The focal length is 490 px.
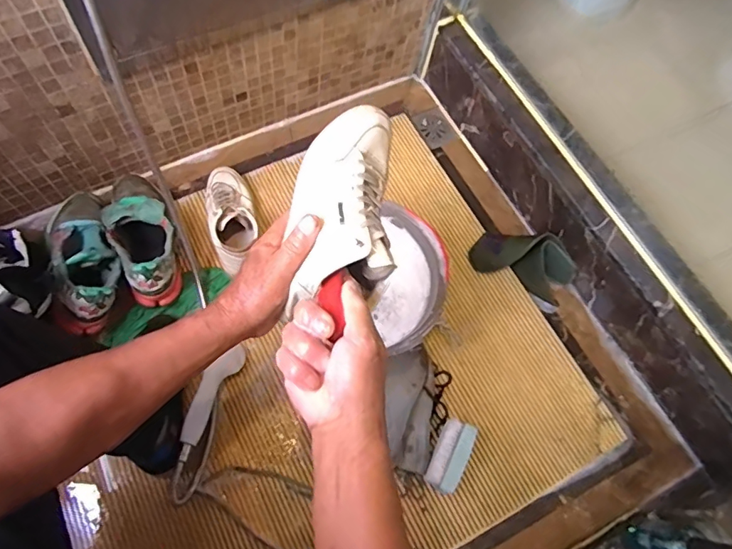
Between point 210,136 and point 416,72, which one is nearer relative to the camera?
point 210,136

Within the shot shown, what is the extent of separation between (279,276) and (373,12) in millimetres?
773

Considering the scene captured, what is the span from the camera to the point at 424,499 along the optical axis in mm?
850

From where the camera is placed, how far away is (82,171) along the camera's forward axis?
38.23 inches

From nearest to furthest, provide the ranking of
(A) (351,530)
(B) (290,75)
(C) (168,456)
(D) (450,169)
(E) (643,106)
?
1. (A) (351,530)
2. (C) (168,456)
3. (B) (290,75)
4. (D) (450,169)
5. (E) (643,106)

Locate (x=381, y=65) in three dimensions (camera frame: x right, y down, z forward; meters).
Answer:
(0.034, -0.482, 1.146)

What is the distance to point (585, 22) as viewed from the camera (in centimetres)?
132.6

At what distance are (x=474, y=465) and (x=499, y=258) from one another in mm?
399

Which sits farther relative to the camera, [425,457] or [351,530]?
[425,457]

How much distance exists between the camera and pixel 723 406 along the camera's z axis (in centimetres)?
84.6

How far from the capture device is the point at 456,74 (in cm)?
111.0

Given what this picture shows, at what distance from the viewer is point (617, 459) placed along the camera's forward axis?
92.2 centimetres

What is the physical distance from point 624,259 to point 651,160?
434mm

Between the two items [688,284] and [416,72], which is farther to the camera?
[416,72]

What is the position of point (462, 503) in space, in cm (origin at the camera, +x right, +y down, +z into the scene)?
(16.2, 39.2, 86.1)

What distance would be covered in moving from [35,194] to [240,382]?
0.590 meters

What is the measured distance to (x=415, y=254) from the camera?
0.868 metres

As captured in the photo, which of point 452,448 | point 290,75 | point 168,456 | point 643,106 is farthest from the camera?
point 643,106

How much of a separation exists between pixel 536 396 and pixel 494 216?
390mm

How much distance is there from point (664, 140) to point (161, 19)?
1.163 metres

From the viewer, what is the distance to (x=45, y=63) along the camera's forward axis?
0.740 m

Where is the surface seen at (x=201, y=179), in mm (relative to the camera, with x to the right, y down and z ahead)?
(-361, -208, 1055)

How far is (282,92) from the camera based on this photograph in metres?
1.059
